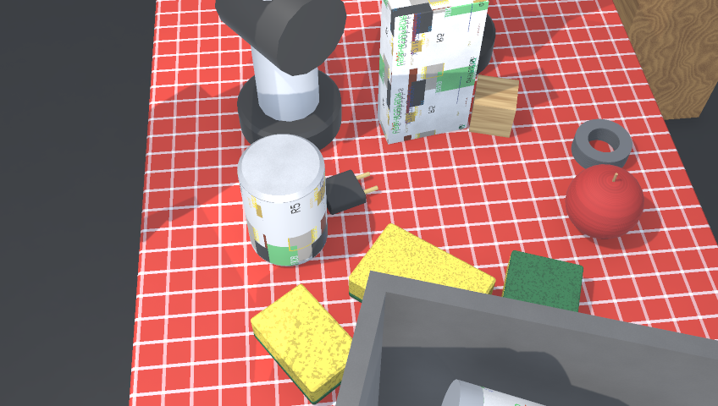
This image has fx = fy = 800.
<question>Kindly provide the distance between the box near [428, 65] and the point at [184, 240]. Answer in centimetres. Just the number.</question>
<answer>28.4</answer>
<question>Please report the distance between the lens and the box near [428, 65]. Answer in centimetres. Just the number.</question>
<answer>74.7</answer>
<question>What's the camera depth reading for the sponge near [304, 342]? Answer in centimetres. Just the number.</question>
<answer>66.3</answer>
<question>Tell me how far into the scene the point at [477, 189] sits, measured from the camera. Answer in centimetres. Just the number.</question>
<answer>79.5</answer>
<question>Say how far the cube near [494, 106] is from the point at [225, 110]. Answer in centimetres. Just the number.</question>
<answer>28.4</answer>
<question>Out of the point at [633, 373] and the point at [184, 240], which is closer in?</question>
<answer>point at [633, 373]</answer>
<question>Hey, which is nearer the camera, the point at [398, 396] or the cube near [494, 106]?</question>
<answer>point at [398, 396]</answer>
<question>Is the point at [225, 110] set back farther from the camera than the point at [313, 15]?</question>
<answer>Yep</answer>
